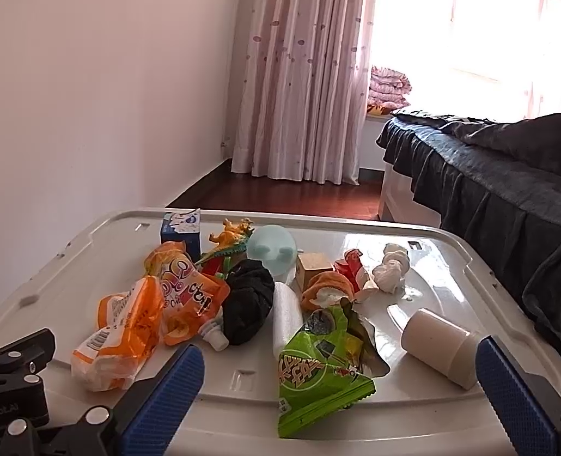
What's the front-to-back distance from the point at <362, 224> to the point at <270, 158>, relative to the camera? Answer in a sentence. The point at <270, 158> sits 1.52 m further back.
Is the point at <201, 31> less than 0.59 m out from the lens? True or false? False
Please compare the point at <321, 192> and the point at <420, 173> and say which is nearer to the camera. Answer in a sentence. Pretty sure it's the point at <420, 173>.
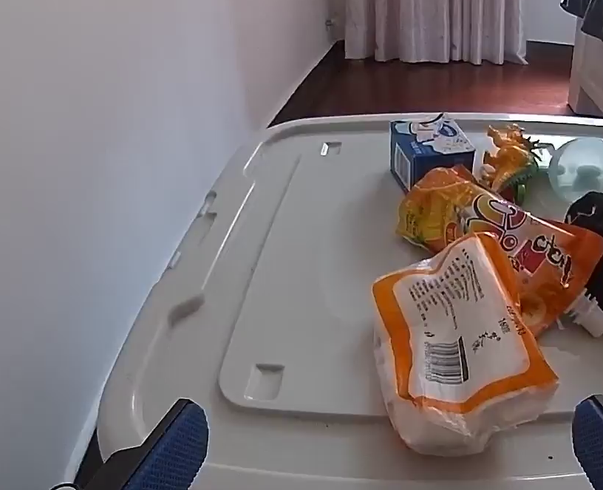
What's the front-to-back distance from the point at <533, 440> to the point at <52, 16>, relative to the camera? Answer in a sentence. The point at <52, 16> sits 0.29 m further back.
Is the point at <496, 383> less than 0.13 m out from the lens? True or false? False
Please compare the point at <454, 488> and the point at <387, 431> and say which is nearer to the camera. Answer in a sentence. Pretty sure it's the point at <454, 488>.
